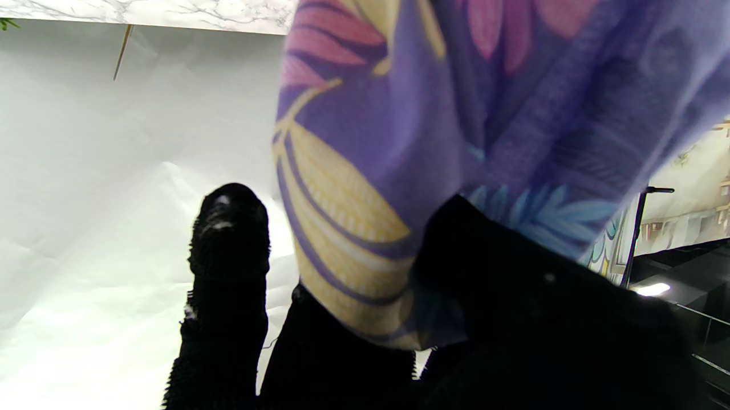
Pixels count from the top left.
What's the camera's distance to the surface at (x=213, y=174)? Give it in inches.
The surface at (x=213, y=174) sits about 21.8 in away.

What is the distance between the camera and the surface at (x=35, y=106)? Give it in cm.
I'd say 42.9 cm.

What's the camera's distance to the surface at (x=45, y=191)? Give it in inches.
Depth: 17.4 in.

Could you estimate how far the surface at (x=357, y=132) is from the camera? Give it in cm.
About 7.9 cm.

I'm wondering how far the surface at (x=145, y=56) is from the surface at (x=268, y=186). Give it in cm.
Looks like 28.6 cm.

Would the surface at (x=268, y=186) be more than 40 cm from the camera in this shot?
yes

